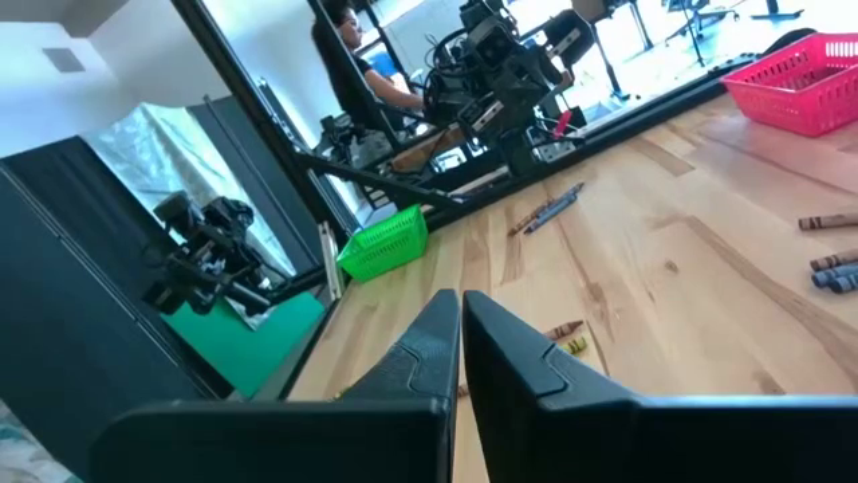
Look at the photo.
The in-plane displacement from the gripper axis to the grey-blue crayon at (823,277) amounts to 0.247 m to the right and 0.067 m down.
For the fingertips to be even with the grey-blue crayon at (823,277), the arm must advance 0.163 m.
